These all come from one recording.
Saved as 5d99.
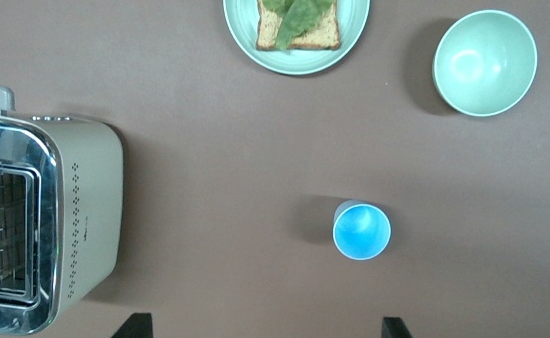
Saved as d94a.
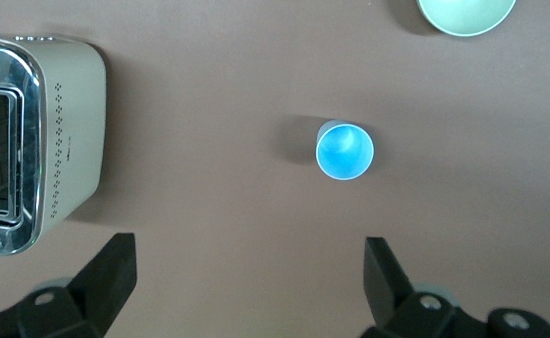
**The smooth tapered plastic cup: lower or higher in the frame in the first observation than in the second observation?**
Lower.

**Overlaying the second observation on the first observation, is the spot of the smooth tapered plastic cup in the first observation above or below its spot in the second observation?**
Below.

